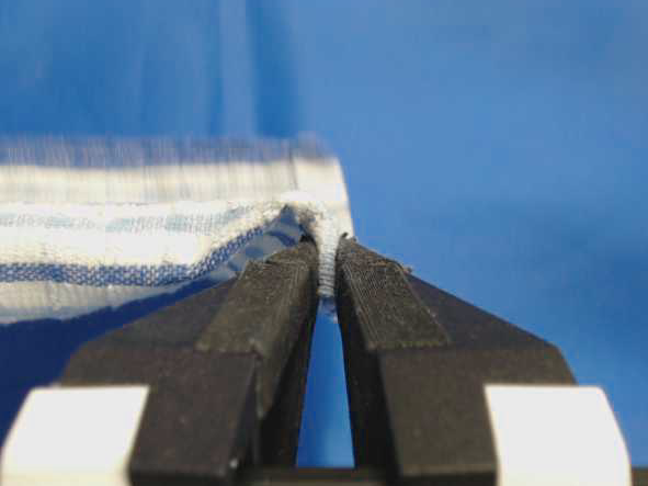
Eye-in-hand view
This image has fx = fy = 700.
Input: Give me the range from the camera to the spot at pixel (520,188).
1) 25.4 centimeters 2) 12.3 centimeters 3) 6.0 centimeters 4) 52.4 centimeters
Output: 1) 25.4 centimeters
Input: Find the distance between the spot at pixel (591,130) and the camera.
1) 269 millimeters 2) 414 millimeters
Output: 1) 269 millimeters
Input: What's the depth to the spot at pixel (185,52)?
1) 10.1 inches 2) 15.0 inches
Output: 1) 10.1 inches
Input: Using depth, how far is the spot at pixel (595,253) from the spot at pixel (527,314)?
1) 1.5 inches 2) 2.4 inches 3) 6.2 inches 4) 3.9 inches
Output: 1) 1.5 inches
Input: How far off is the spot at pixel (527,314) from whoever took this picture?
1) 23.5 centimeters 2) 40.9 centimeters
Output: 1) 23.5 centimeters
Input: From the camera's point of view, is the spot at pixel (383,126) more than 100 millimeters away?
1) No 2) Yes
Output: 2) Yes
